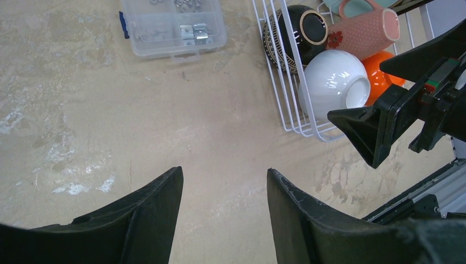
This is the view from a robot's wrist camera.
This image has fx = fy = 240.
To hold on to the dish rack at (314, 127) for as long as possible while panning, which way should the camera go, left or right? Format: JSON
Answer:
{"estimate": "right"}
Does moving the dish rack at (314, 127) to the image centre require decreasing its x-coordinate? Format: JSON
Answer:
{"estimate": "yes"}
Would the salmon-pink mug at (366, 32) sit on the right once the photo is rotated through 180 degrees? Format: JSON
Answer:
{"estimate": "no"}
